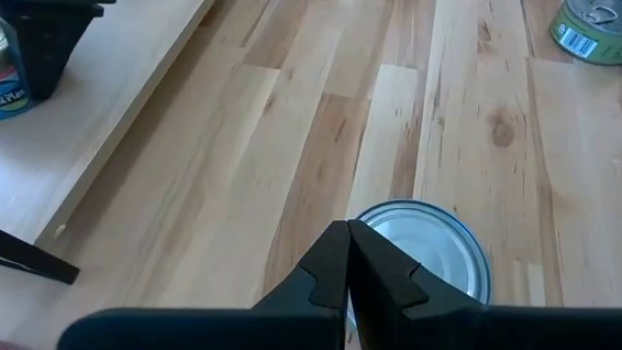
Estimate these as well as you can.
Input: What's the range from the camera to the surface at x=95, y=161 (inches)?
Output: 9.0 inches
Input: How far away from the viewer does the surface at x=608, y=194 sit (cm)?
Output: 25.2 centimeters
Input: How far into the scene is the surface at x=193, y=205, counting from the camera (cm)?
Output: 25.5 centimeters
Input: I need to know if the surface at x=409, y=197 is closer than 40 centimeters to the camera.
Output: yes
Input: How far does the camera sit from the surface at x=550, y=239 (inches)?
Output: 9.3 inches
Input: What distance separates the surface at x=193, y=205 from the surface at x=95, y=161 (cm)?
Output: 6.8 centimeters
